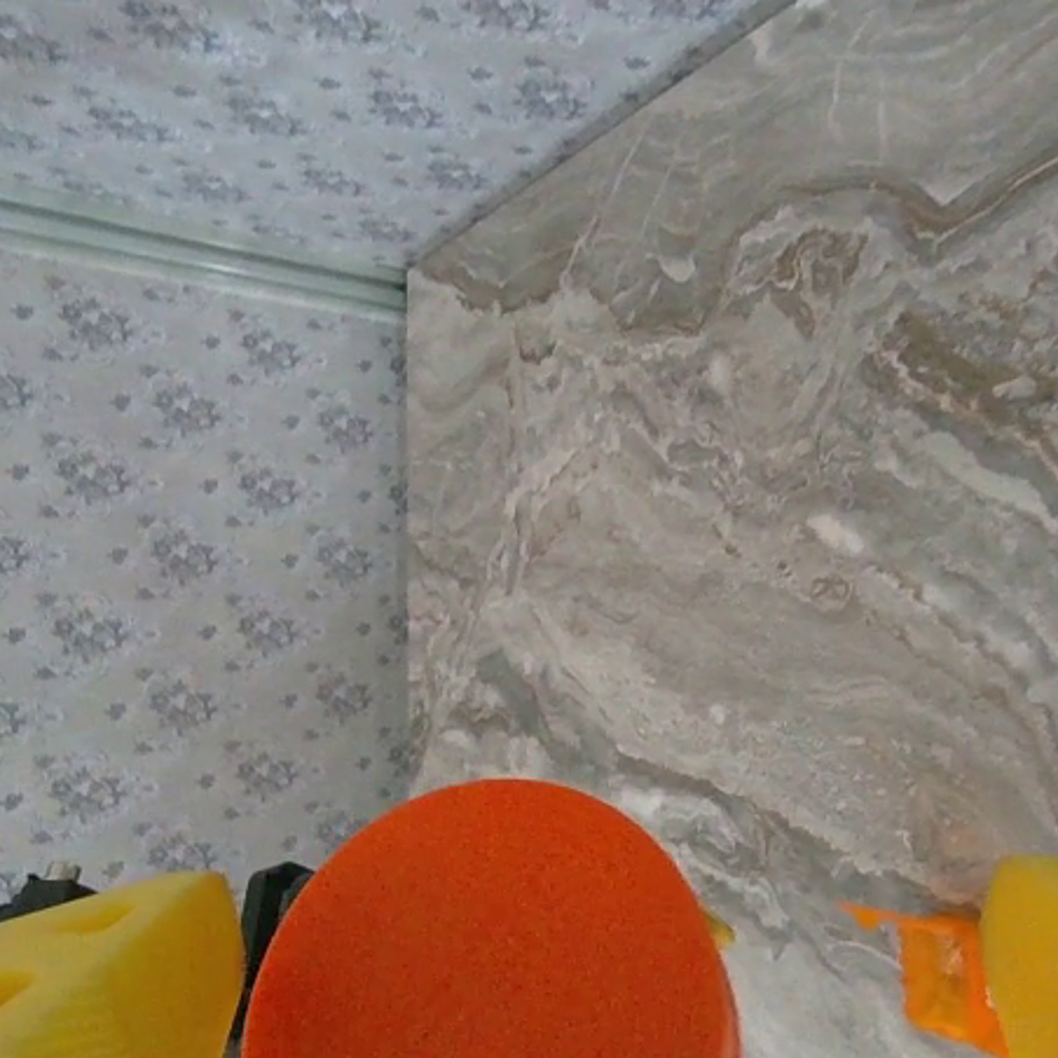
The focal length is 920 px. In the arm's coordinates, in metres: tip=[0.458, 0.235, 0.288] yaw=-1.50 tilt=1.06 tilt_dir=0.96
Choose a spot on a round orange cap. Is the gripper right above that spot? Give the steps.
Round orange cap: pixel (492, 972)
Where the gripper would land: (610, 908)
Error right in the image: about -0.005 m
Error up in the image: about -0.006 m
Image right, in the arm's axes = (cos(yaw), sin(yaw)) = (cos(-1.50), sin(-1.50)) = (0.071, -0.997)
Image up, in the arm's axes = (-sin(yaw), cos(yaw)) = (0.997, 0.071)
Move = error right * image right + error up * image up = -0.005 * (0.071, -0.997) + (-0.006) * (0.997, 0.071) = (-0.006, 0.005) m
New position = tip + move = (0.458, 0.235) + (-0.006, 0.005) = (0.452, 0.240) m
Distance to move = sqrt((-0.006)^2 + 0.005^2) = 0.008 m
Lined up (within 0.02 m)? 0.008 < 0.02, so yes
